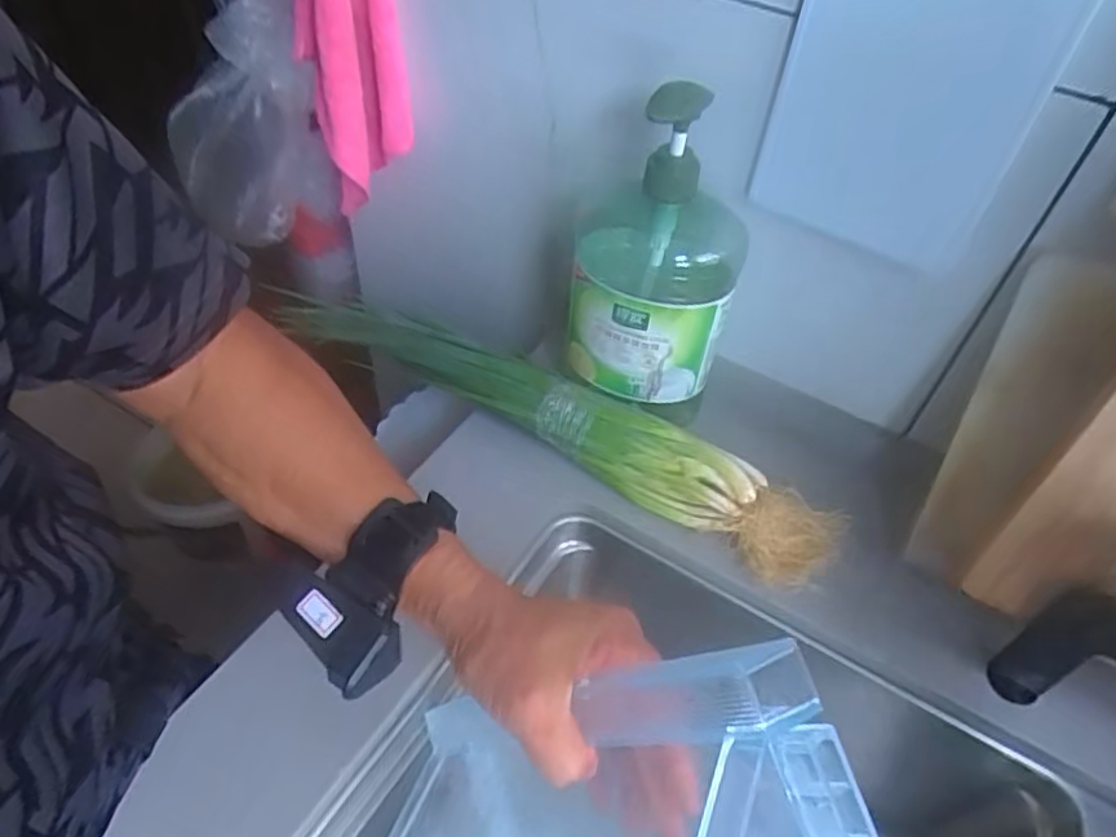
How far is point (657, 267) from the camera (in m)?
0.509
